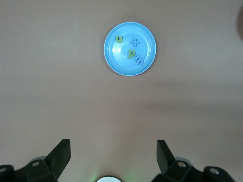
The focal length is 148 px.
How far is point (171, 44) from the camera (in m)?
0.58
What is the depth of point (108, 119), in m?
0.65
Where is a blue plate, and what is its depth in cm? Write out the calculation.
Location: (114, 57)
Edge pixels: (129, 22), (129, 76)
Apparent span = 76 - 22 = 54 px
True span ~ 20.2 cm
Depth = focal length * true span / apparent span = 148 * 20.2 / 54 = 55.4 cm
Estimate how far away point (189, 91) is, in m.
0.61
